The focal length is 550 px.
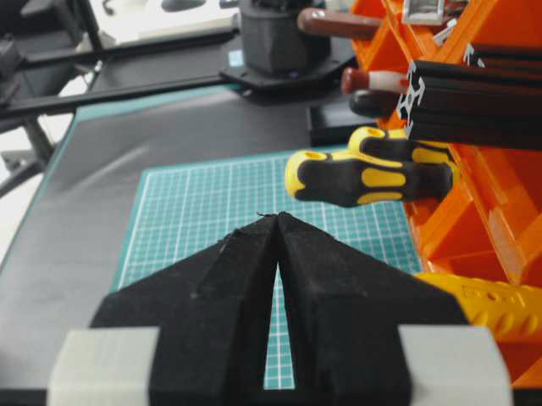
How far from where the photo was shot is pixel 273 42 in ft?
2.17

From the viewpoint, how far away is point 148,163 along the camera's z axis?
63.2 centimetres

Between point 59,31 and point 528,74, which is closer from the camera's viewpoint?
point 528,74

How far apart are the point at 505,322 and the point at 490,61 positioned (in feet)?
0.35

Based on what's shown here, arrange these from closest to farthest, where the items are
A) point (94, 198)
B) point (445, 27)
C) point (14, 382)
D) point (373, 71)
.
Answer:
point (445, 27) < point (373, 71) < point (14, 382) < point (94, 198)

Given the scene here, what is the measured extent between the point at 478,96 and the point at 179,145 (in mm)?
518

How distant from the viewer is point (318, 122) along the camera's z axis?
2.044 ft

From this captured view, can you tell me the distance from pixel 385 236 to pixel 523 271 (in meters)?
0.36

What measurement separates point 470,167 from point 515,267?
52 mm

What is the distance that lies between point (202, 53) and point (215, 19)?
194 millimetres

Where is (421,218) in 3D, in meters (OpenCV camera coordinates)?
(0.082, 0.004, 0.292)

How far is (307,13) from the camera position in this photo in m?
0.43

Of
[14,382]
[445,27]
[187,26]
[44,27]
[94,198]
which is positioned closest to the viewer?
[445,27]

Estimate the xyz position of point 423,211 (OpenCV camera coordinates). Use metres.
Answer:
(0.083, 0.000, 0.295)

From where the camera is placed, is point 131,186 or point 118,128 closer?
point 131,186

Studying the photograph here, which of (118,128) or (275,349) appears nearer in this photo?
(275,349)

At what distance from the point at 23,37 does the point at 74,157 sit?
104.2 centimetres

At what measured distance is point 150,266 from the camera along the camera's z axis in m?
0.51

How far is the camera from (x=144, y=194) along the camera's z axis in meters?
0.59

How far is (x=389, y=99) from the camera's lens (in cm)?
35.3

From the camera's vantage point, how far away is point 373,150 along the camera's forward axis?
30.4cm

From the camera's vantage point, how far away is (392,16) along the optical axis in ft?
0.91

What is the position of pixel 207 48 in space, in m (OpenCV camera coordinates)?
(-0.092, -0.247, 0.837)
